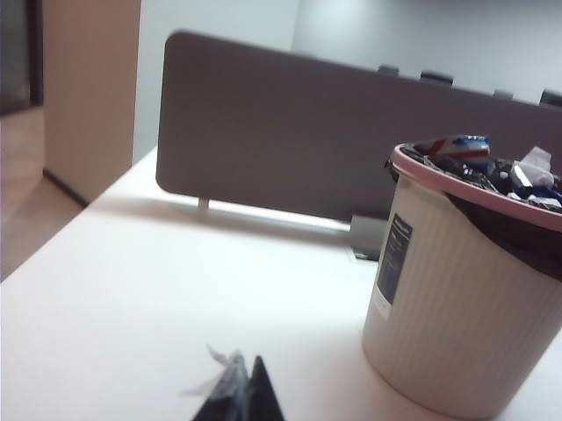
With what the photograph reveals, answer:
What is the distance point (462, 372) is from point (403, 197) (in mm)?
191

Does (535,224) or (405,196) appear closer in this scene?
(535,224)

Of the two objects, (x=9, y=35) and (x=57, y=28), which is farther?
(x=9, y=35)

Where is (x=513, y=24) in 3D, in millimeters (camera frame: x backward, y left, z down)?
(-3527, -1984, -1658)

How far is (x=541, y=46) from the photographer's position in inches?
135.80

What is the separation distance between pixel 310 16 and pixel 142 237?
448.2 centimetres

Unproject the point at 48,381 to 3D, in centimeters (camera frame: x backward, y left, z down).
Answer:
(-38.8, 23.3, 16.6)

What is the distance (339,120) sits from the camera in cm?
78.8

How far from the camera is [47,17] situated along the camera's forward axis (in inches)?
90.17

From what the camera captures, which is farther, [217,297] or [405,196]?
[217,297]

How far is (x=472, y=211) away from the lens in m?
0.353

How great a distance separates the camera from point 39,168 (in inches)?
108.72

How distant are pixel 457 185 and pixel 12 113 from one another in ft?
14.840

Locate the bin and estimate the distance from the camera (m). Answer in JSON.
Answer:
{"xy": [457, 290], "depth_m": 0.390}

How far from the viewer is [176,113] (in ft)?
2.526

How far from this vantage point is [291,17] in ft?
7.779

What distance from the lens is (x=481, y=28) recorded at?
366.9 cm

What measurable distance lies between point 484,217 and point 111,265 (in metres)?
0.502
